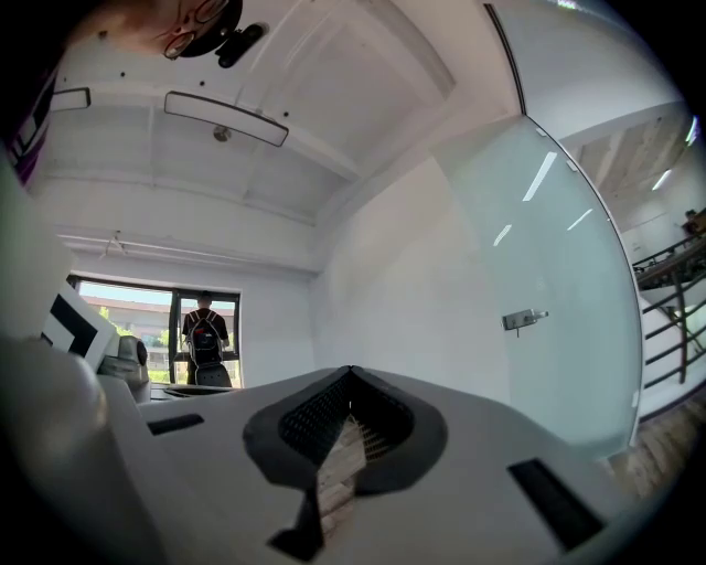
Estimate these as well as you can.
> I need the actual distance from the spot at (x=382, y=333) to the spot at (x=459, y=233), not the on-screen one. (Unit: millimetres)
1059mm
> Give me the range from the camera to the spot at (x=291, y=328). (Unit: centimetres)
223.5cm
